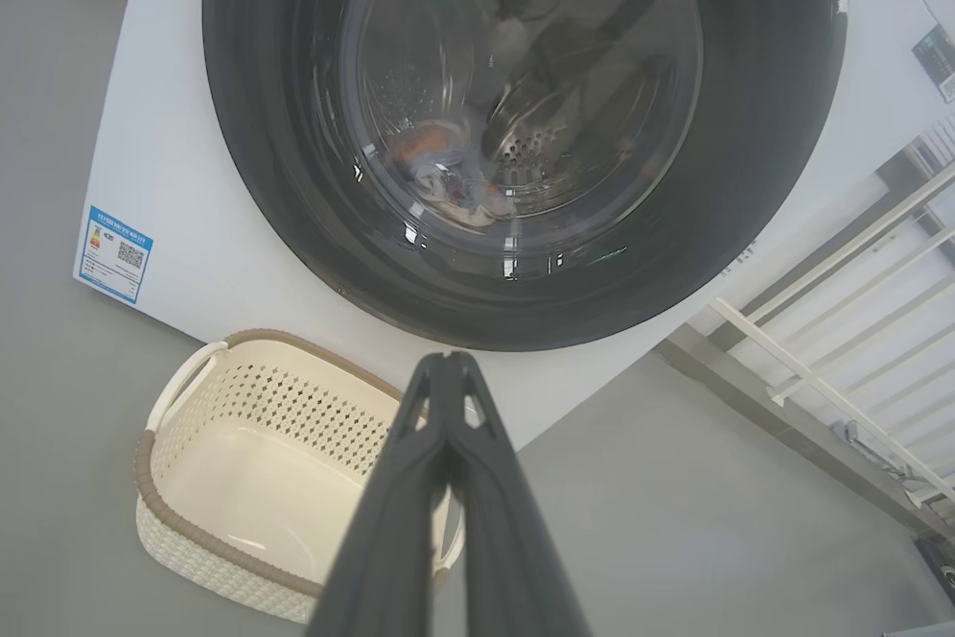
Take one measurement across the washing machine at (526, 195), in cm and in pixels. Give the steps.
Physical size ≈ 70.4 cm
Endpoints: (86, 195), (840, 195)
Apparent size = 840 - 86 = 754 px
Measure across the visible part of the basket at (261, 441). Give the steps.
Physical size ≈ 23.6 cm
Endpoints: (201, 584), (304, 341)
Apparent size = sqrt((304 - 201)^2 + (584 - 341)^2) = 264 px
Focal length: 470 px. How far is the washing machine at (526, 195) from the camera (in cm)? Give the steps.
Depth = focal length * physical size / apparent size = 470 * 70.4 / 754 = 43.9 cm
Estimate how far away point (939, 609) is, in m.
1.52
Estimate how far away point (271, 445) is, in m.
0.56
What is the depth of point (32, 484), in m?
0.39
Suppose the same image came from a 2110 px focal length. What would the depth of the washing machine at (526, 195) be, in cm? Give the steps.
Depth = focal length * physical size / apparent size = 2110 * 70.4 / 754 = 197.0 cm
